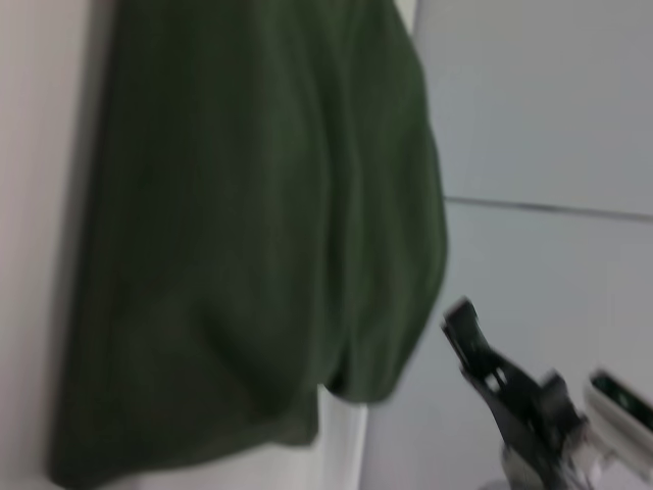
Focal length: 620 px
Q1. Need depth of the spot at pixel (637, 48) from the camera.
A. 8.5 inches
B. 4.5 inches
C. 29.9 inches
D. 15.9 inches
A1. C

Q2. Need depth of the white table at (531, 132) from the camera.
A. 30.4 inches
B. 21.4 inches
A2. A

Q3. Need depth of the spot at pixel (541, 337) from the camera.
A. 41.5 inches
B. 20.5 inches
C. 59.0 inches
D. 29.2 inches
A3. D

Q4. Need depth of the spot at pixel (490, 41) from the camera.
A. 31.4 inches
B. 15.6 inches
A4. A

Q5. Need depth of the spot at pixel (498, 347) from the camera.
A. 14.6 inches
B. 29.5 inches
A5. B

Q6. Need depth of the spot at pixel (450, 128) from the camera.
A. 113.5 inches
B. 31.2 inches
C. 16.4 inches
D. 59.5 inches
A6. B

